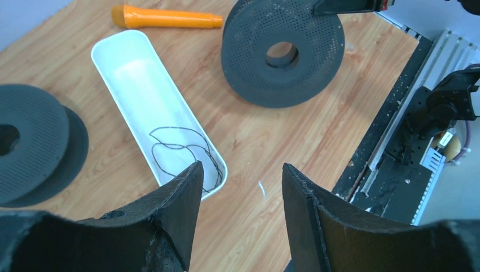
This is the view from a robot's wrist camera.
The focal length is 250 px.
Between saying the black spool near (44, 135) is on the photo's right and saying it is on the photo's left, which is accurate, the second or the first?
The second.
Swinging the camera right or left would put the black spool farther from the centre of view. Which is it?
Right.
